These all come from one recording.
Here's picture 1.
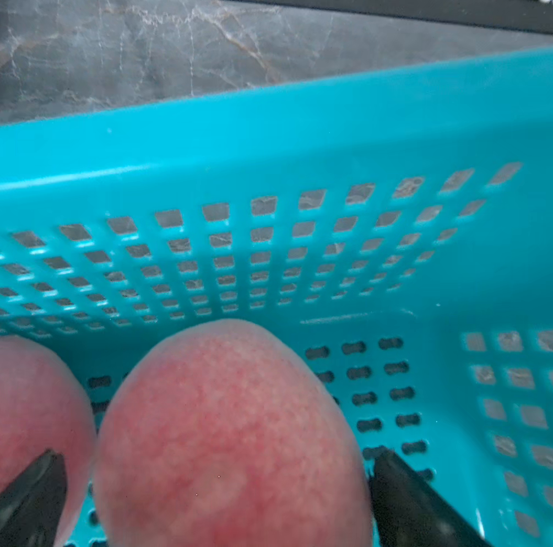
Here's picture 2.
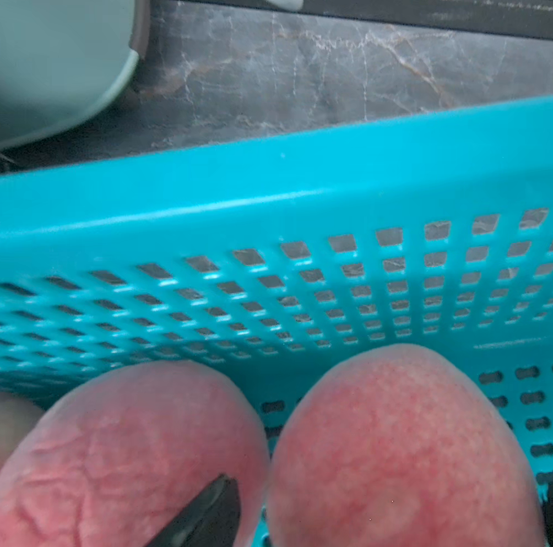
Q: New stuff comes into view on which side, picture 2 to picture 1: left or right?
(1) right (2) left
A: (1) right
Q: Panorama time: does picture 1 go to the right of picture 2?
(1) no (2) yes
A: (2) yes
